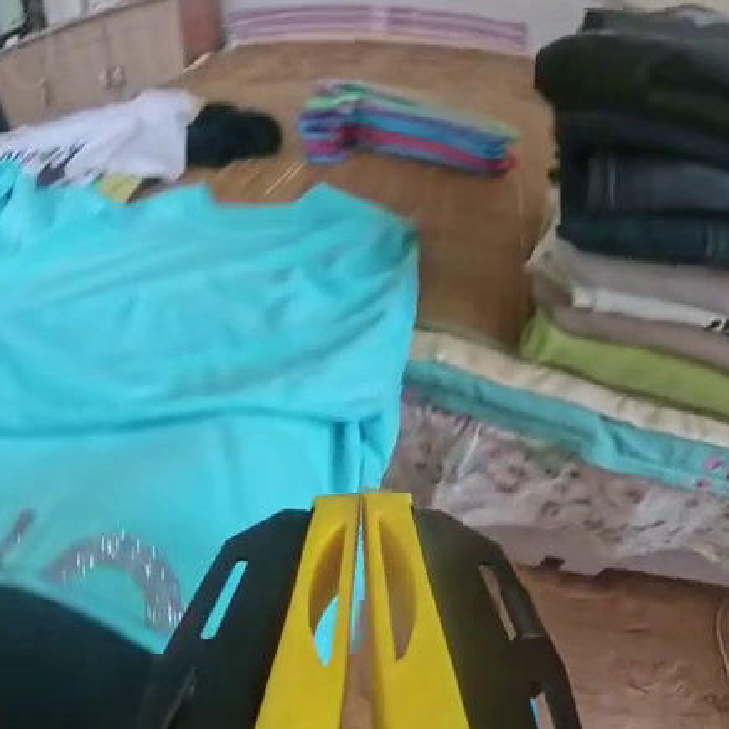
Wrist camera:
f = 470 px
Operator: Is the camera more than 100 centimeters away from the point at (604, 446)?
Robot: Nope.
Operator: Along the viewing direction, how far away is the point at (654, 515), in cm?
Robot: 55.4 centimeters.
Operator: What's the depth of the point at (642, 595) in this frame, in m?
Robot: 0.883 meters.
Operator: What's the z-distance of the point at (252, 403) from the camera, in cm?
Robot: 37.9 centimeters.
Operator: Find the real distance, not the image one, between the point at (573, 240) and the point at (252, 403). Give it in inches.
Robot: 11.8 inches.
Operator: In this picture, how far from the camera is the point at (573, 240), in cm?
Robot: 37.8 centimeters.
